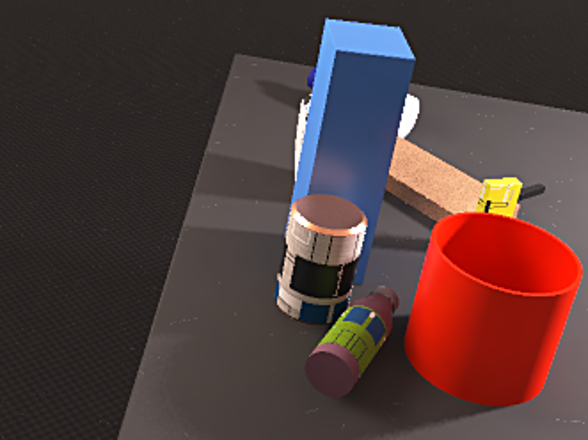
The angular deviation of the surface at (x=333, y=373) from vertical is 0°.
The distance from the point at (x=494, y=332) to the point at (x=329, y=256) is 16.4 centimeters.
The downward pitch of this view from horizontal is 30°.
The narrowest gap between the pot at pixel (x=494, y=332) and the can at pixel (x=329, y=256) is 6.1 centimeters.
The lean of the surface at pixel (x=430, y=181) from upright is 90°.
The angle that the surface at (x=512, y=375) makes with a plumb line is 0°.
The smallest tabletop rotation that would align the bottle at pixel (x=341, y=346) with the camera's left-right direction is 65°.
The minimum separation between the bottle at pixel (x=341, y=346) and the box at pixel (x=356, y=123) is 4.7 centimeters.
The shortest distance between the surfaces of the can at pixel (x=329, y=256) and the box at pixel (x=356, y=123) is 0.6 centimeters.
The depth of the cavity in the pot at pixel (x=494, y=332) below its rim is 11.4 centimeters.
